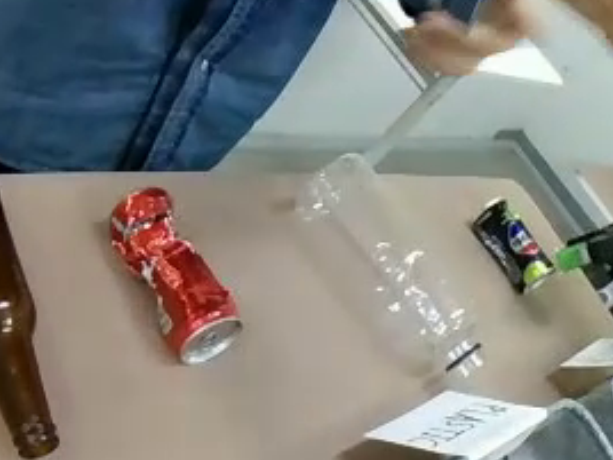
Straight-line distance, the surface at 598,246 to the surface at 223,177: 418 millimeters.
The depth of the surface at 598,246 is 881 millimeters.
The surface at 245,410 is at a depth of 605 millimeters.
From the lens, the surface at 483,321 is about 888 millimeters away.
